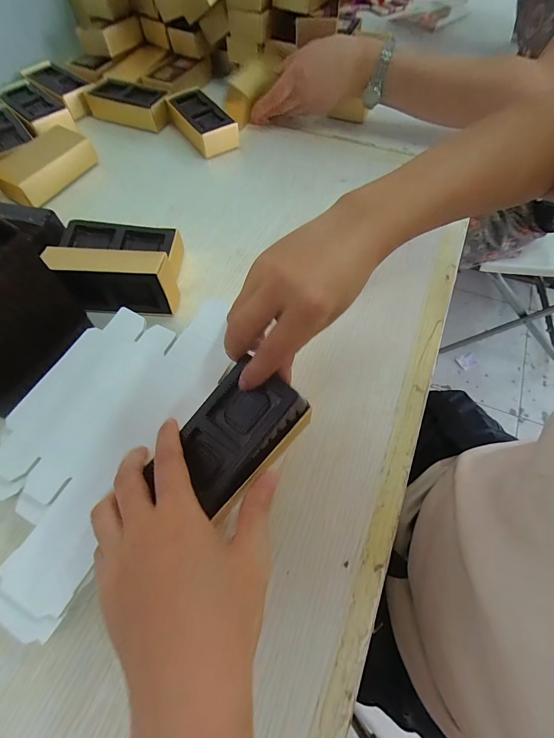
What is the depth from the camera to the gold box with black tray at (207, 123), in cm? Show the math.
Opposite edges: (177, 93), (230, 151)
Physical span across the line of sight ≈ 11.2 cm
Apparent span = sqrt((230 - 177)^2 + (151 - 93)^2) = 79 px
Focal length ≈ 330 px
Depth = focal length * physical span / apparent span = 330 * 11.2 / 79 = 46.8 cm
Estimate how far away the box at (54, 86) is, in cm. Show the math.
Opposite edges: (31, 66), (88, 114)
Physical span across the line of sight ≈ 11.4 cm
Apparent span = sqrt((88 - 31)^2 + (114 - 66)^2) = 75 px
Depth = focal length * physical span / apparent span = 330 * 11.4 / 75 = 50.2 cm
